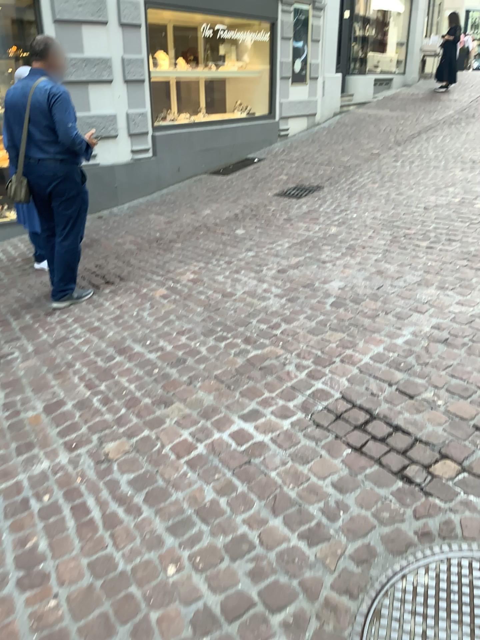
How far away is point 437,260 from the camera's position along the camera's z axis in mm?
3738

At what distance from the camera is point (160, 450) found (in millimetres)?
2195

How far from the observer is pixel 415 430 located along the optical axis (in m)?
2.12

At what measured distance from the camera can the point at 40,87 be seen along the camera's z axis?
3.23 metres

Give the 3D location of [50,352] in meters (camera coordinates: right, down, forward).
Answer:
(-1.13, 0.24, 3.19)

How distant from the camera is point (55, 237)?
11.9 ft

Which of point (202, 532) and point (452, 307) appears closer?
point (202, 532)

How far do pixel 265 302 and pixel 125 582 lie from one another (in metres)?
2.06

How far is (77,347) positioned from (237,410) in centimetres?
128

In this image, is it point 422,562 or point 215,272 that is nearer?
point 422,562

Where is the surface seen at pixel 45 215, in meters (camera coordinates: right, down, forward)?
(-1.30, -0.66, 3.58)

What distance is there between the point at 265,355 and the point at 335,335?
0.41 metres

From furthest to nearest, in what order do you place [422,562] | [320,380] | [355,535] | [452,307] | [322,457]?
[452,307] > [320,380] > [322,457] > [355,535] > [422,562]

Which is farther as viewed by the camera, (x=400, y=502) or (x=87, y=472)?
(x=87, y=472)

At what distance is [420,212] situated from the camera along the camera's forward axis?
4859 millimetres

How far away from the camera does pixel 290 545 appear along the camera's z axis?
169cm

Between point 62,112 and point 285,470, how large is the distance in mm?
2577

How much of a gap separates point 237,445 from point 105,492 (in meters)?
0.54

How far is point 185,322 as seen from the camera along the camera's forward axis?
10.9 ft

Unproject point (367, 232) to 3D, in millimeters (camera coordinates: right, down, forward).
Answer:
(1085, -680, 4496)

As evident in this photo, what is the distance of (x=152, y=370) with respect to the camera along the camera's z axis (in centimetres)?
281

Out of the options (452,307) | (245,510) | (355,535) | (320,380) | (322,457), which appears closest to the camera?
(355,535)

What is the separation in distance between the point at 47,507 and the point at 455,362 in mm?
1869
